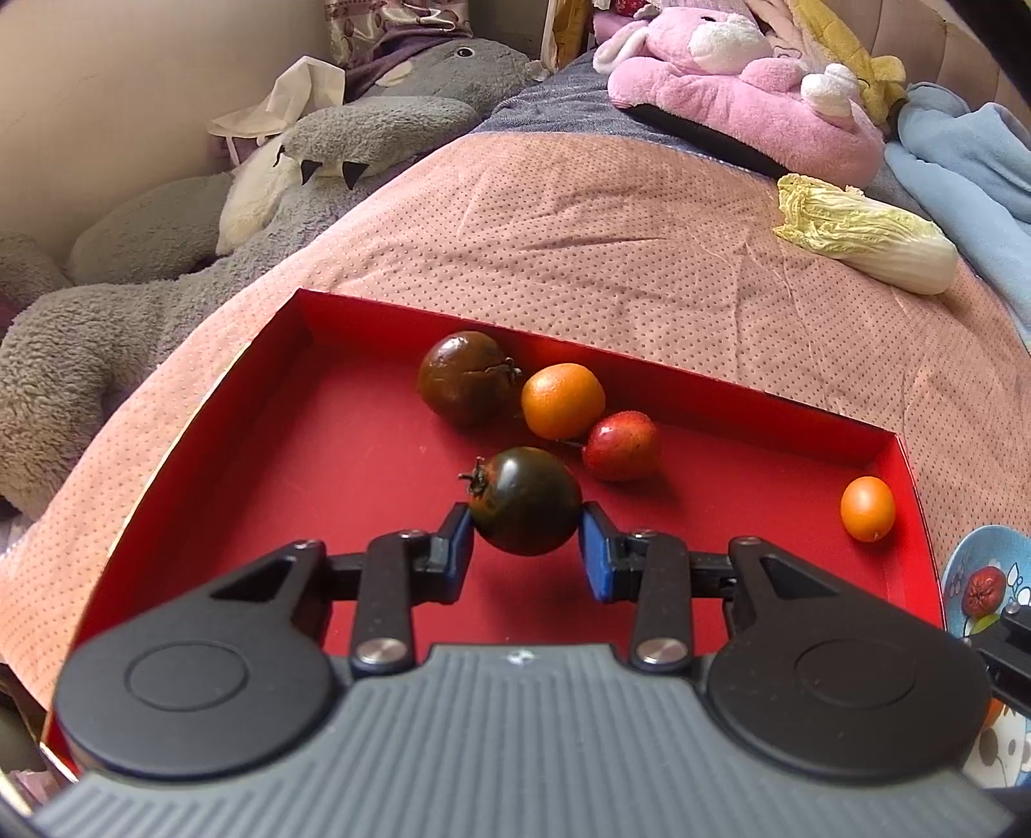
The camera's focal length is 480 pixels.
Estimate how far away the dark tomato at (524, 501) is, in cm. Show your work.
True size: about 3.4 cm
Edge pixels: (508, 449), (542, 554)
Size in the image = sqrt((542 - 508)^2 + (554 - 449)^2) = 110 px
Depth = focal length * true size / size in the image = 480 * 3.4 / 110 = 14.8 cm
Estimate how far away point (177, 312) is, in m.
0.543
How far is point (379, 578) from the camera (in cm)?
8.3
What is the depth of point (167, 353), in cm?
51.4
